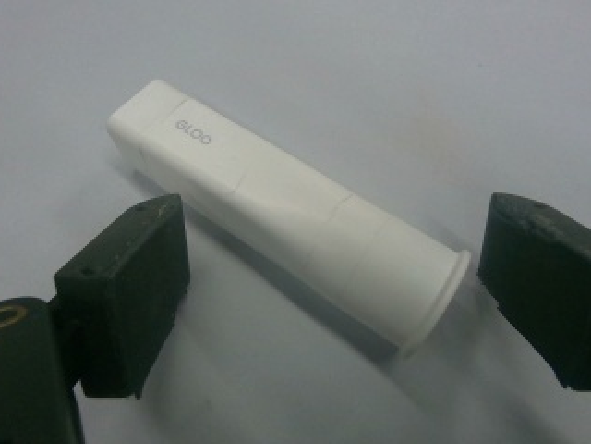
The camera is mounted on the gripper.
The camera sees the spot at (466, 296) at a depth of 10.2 cm.
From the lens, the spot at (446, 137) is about 12.5 cm away.
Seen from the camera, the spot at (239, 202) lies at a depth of 9.0 cm.
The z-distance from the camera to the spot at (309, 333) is 9.6 cm.
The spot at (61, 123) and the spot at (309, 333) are 9.7 cm apart.
